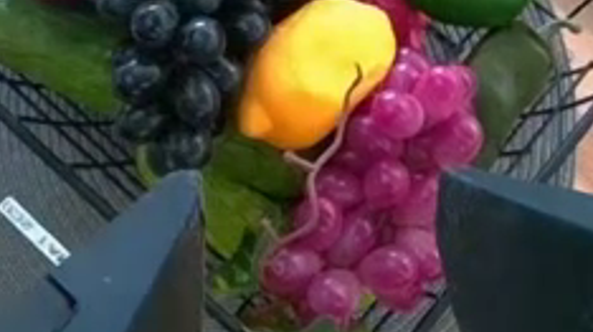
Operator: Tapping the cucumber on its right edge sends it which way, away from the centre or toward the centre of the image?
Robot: away from the centre
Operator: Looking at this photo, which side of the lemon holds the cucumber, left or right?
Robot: left
